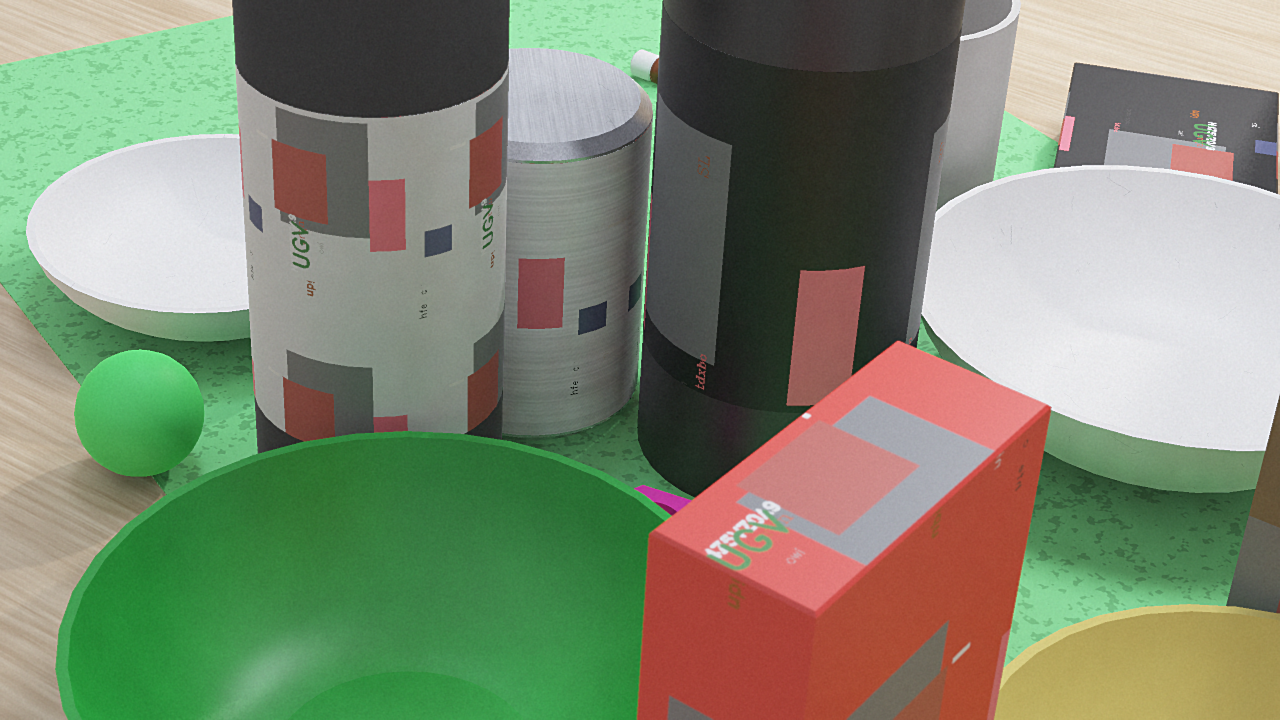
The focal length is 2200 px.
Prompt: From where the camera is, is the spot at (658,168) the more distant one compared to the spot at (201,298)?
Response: no

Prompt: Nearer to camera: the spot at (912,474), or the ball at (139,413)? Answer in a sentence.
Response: When the spot at (912,474) and the ball at (139,413) are compared by distance to the camera, the closer is the spot at (912,474).

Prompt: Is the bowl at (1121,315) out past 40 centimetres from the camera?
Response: yes

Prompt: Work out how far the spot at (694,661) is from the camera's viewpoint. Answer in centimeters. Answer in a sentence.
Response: The distance between the lens and the spot at (694,661) is 42.3 centimetres.

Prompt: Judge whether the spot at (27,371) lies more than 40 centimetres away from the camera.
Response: yes

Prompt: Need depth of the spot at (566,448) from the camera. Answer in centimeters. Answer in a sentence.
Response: The camera sees the spot at (566,448) at a depth of 72.0 centimetres.

